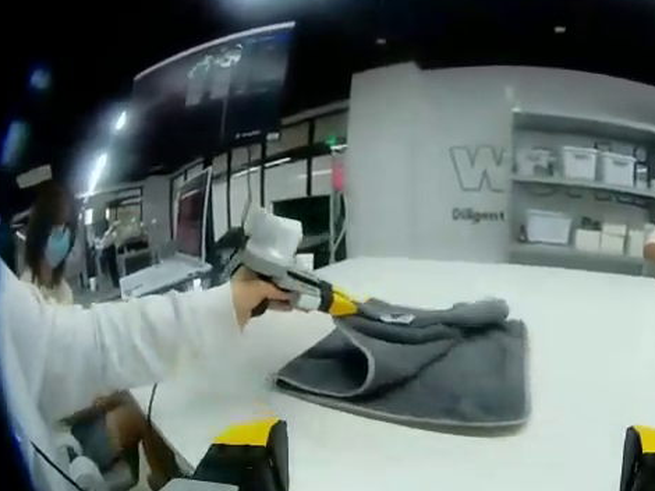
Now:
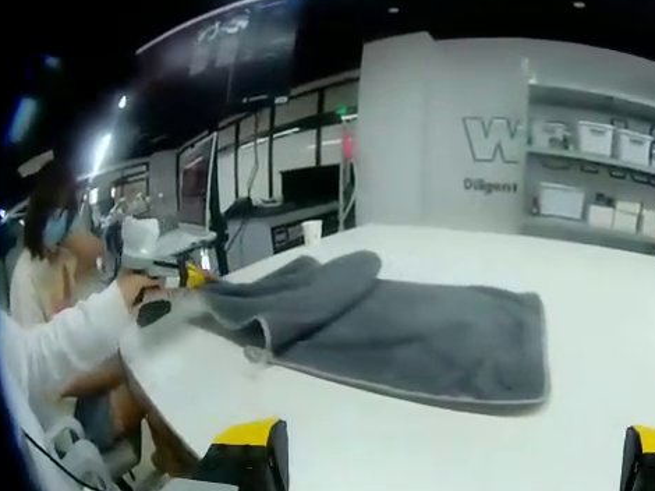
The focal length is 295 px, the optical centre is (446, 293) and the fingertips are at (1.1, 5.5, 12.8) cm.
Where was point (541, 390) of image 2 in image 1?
[522, 412]
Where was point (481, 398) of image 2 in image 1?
[464, 420]
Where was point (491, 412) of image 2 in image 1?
[474, 433]
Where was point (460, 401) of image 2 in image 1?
[445, 423]
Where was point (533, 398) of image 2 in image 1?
[513, 419]
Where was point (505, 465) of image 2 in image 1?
[487, 480]
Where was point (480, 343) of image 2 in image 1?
[463, 369]
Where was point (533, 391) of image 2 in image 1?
[514, 413]
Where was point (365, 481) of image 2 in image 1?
out of view
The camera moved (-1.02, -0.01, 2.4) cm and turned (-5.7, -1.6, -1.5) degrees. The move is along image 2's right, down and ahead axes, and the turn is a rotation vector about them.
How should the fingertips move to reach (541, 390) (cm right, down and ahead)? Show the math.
In image 1: (522, 412)
Lens distortion: too large to triangulate
Depth by eye: about 30.2 cm
Right of the camera: about 10.5 cm
Down from the camera: about 10.8 cm
From the fingertips = (right, down, depth) - fingertips = (10.5, 10.8, 30.2) - (1.1, 5.5, 12.8) = (9.4, 5.3, 17.4) cm
Between the fingers? no
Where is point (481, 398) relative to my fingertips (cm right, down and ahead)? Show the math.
In image 1: (464, 420)
Lens distortion: too large to triangulate
Depth by eye: about 29.3 cm
Right of the camera: about 3.6 cm
Down from the camera: about 11.0 cm
From the fingertips = (right, down, depth) - fingertips = (3.6, 11.0, 29.3) - (1.1, 5.5, 12.8) = (2.5, 5.5, 16.5) cm
Between the fingers? no
